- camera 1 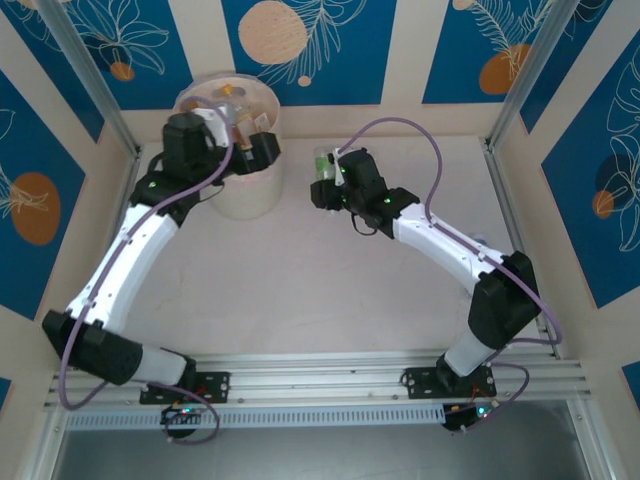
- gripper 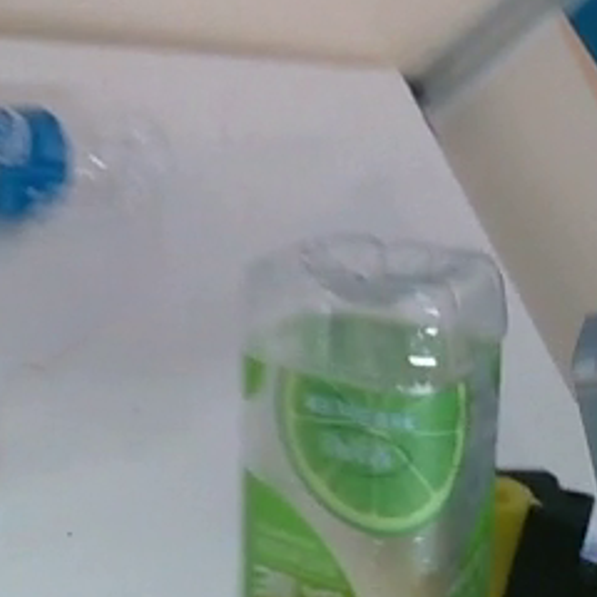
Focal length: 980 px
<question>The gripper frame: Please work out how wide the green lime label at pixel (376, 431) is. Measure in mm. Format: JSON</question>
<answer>{"value_mm": 42}</answer>
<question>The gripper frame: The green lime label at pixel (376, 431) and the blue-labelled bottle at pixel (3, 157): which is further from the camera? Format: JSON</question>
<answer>{"value": "blue-labelled bottle"}</answer>
